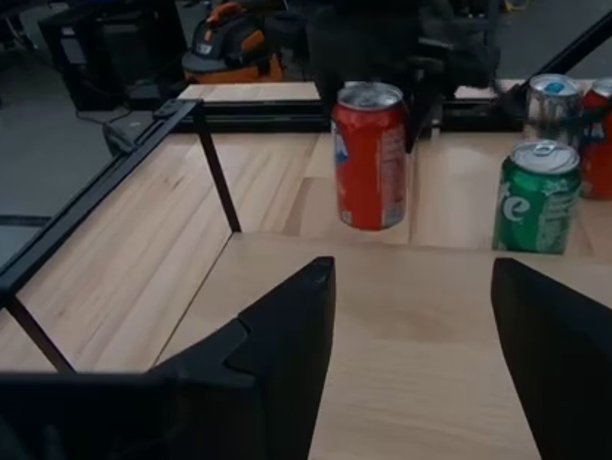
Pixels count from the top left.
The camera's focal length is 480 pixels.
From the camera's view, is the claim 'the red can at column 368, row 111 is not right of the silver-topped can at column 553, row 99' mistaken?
no
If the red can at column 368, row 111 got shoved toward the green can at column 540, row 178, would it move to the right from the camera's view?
yes
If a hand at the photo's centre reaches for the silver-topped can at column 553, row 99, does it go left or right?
right
